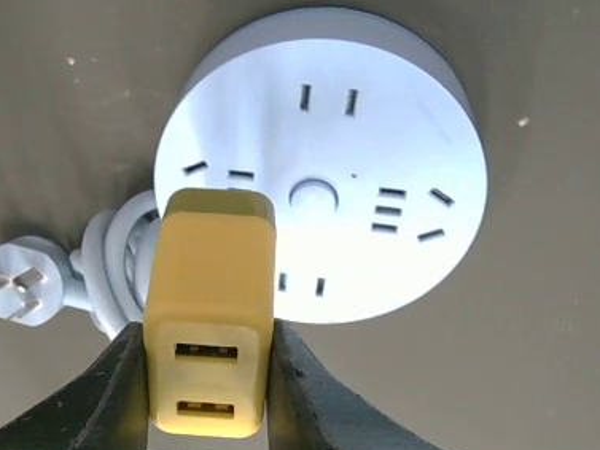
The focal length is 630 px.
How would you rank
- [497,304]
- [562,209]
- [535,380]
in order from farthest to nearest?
[535,380], [497,304], [562,209]

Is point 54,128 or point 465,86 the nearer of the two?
point 465,86

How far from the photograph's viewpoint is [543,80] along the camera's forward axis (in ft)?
0.642

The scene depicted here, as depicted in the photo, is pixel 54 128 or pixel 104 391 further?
pixel 54 128

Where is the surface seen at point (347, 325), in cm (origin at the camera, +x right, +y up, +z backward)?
(1.9, -4.2, -26.4)

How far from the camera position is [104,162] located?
0.230 m

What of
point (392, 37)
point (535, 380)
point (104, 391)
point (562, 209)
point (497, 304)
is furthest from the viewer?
point (535, 380)

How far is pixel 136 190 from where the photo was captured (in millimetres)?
235

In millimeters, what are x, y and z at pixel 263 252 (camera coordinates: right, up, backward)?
(-8, -6, -136)

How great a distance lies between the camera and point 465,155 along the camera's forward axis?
18.1 centimetres

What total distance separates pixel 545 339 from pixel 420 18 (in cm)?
13.9

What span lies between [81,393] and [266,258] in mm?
53

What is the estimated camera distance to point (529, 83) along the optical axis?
197 millimetres

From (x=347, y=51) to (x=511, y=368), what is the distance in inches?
6.41

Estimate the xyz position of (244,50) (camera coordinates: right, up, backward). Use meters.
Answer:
(-0.016, 0.048, -0.173)

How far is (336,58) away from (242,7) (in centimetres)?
4.2

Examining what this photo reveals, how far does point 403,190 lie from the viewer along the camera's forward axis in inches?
7.44

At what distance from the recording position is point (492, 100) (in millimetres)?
201

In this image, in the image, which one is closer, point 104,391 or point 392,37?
point 104,391

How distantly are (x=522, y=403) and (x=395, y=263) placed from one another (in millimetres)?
119

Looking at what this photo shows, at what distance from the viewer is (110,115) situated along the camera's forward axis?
217 millimetres

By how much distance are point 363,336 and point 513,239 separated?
0.074m

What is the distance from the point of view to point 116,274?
215 mm
